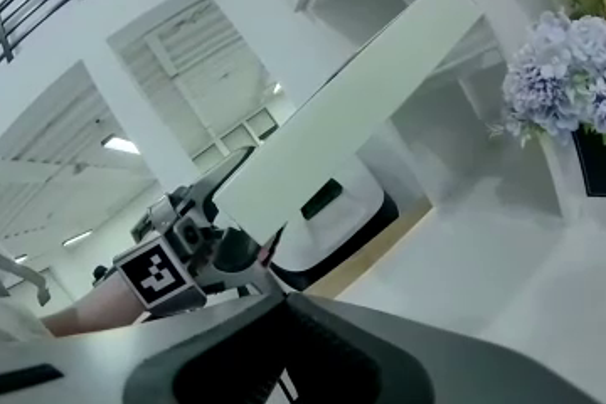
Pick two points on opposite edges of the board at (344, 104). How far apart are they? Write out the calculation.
Real size ~ 5.9 cm
Edge pixels: (324, 84), (373, 132)
Size in pixels = sqrt((373 - 324)**2 + (132 - 84)**2) = 69 px
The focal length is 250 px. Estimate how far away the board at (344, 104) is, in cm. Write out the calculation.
Distance from the camera = focal length * real size / size in pixels = 250 * 5.9 / 69 = 21.4 cm
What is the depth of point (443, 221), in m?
0.433
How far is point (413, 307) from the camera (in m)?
0.322
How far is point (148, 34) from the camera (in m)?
1.768
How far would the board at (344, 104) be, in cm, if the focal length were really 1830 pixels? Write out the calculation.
Distance from the camera = focal length * real size / size in pixels = 1830 * 5.9 / 69 = 156.5 cm
